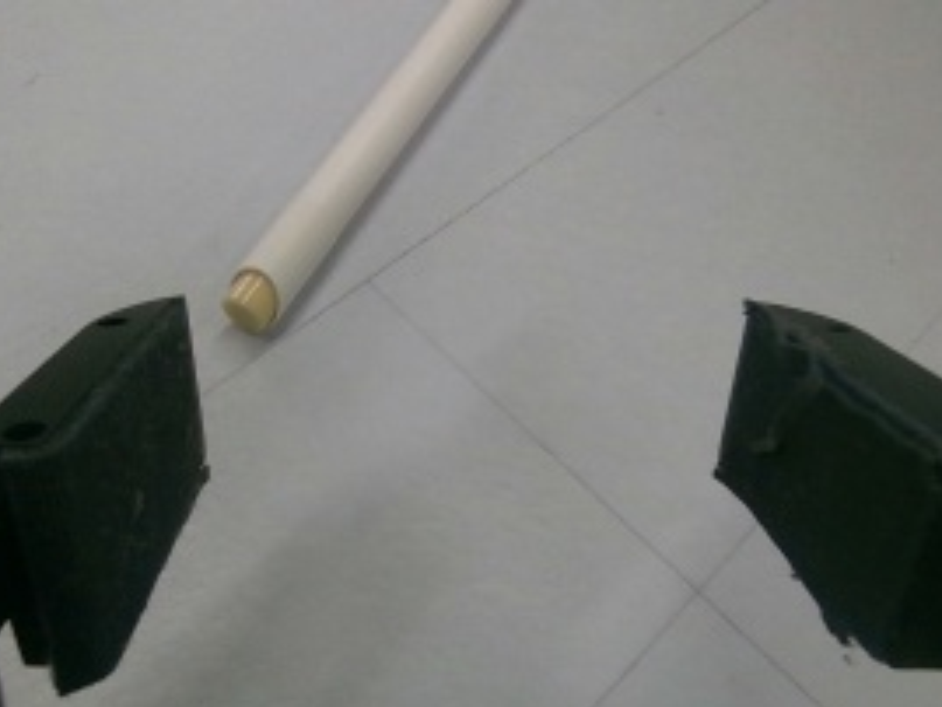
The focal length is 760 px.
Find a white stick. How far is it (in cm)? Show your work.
Location: (292, 250)
Edge pixels: (340, 138), (385, 172)
Size in pixels = sqrt((385 - 340)**2 + (172 - 138)**2) = 56 px
True size ~ 1.2 cm
Depth = focal length * true size / size in pixels = 760 * 1.2 / 56 = 16.3 cm
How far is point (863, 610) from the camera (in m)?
0.081
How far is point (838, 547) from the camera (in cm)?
8.4
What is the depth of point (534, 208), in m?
0.178
